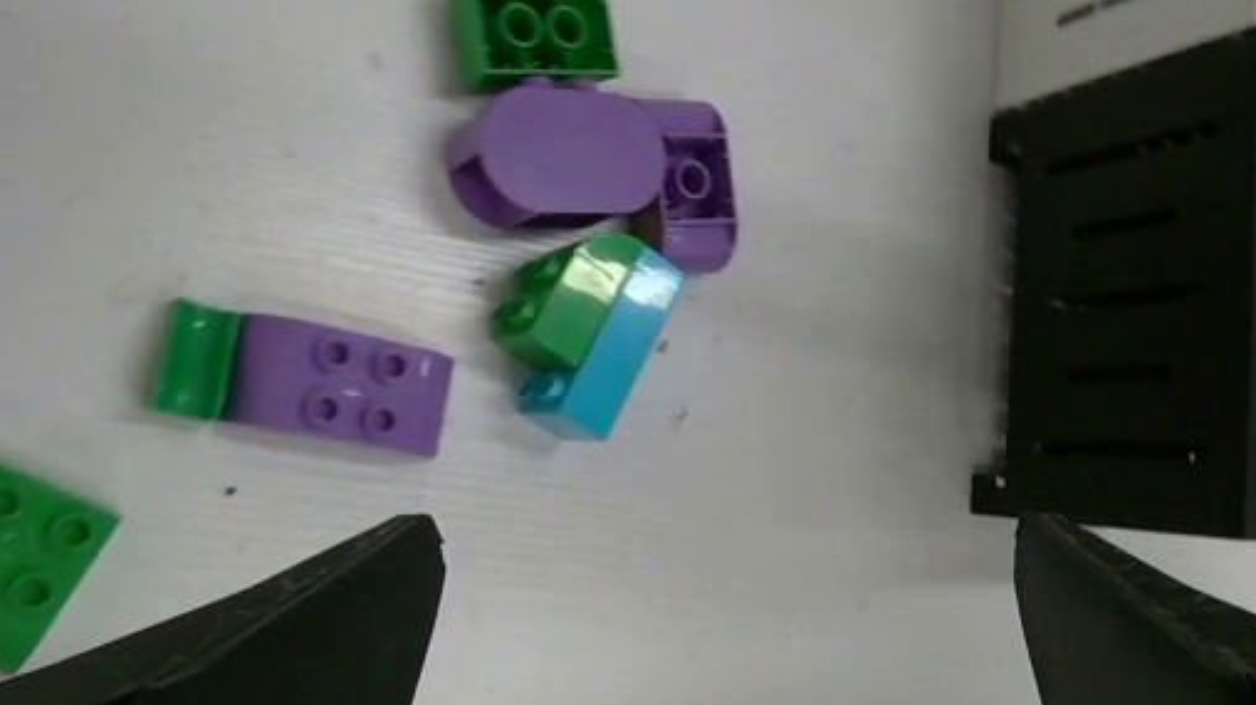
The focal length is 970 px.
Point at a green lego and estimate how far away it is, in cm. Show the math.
Location: (522, 25)
Edge pixels: (455, 33), (608, 17)
Size in the image = √((608 - 455)² + (33 - 17)²) = 154 px
Real size ≈ 5.0 cm
Depth = focal length × real size / size in the image = 970 × 5.0 / 154 = 31.5 cm
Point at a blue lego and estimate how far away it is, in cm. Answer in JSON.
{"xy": [579, 401], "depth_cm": 30.2}
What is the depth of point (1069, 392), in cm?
41.2
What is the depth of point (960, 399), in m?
0.448
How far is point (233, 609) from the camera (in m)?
0.104
